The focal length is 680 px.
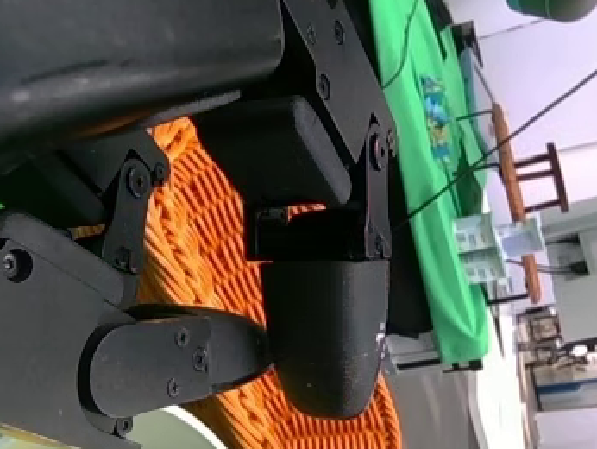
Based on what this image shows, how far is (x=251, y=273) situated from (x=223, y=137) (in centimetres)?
31.5

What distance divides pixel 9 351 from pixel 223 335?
1.88 inches

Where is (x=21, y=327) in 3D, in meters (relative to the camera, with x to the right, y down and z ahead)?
(-0.036, 0.013, 0.088)

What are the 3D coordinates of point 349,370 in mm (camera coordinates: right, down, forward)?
(10, 29, 134)

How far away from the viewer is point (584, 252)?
1447 mm

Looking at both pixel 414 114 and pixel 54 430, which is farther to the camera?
pixel 414 114

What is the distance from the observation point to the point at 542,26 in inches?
70.82

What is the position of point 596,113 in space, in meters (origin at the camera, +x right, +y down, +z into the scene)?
(0.831, -0.310, 1.906)

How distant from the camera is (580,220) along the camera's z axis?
1.51 m

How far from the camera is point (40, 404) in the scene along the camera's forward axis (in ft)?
0.30

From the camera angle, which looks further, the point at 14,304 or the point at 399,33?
the point at 399,33

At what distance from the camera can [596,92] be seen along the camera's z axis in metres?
1.87

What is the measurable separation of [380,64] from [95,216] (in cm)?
77.1

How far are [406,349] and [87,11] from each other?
0.98 m

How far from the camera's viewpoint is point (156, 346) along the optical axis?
4.32 inches

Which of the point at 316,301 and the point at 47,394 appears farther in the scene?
the point at 316,301

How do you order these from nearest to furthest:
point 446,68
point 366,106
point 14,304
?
point 14,304, point 366,106, point 446,68

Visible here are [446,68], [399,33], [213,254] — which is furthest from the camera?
[446,68]

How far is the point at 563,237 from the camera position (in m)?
1.52

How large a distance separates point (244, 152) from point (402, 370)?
95.3 cm

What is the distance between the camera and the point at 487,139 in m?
1.38

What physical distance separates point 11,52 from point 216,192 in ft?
1.18

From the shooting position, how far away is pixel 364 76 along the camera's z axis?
5.82 inches
